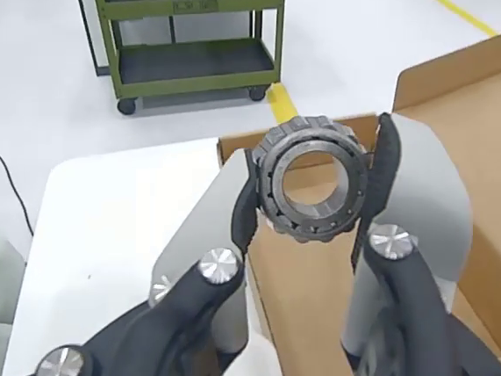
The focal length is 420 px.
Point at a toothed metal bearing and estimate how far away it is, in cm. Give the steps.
Position in the image: (298, 138)
Opposite edges: (310, 118), (310, 240)
Span in pixels = 240 - 118 = 122 px
True span ≈ 3.6 cm
Distance from the camera = focal length · true span / span in pixels = 420 · 3.6 / 122 = 12.4 cm
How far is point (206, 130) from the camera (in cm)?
160.8
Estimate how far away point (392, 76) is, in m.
1.878
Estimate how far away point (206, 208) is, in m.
0.104
